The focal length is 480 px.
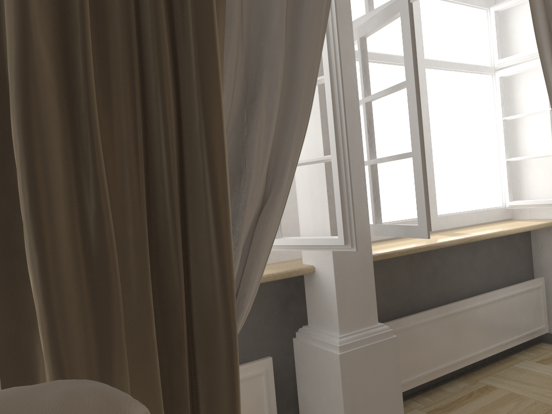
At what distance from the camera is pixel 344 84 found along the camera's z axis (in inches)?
73.1

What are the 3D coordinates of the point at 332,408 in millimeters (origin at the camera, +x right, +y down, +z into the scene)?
(211, 755, 1793)

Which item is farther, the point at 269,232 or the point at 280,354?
the point at 280,354

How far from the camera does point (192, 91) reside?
41.5 inches

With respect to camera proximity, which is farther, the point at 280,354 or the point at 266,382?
the point at 280,354

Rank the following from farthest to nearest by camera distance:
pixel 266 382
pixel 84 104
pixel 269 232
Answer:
pixel 266 382
pixel 269 232
pixel 84 104

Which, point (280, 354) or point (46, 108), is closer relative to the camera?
point (46, 108)

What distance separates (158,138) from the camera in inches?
40.4

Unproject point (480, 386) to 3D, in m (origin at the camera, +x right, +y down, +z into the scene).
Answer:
(1.08, 0.94, 2.52)

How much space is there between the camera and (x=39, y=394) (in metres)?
0.51

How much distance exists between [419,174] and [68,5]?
4.28ft

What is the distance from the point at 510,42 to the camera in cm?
315

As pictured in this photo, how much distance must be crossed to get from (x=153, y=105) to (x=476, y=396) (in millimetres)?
2209

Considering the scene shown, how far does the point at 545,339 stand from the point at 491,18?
2.13 meters

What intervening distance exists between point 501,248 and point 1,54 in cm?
288

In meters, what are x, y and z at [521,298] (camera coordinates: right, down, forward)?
(1.47, 0.55, 2.87)

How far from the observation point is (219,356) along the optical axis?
1.03 meters

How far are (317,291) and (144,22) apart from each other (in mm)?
1220

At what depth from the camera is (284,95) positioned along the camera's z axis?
1.32m

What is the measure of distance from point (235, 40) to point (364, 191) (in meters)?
0.91

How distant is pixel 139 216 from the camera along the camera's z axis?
1.02 metres

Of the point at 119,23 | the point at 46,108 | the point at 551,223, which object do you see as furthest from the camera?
the point at 551,223

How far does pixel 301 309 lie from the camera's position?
2151 mm
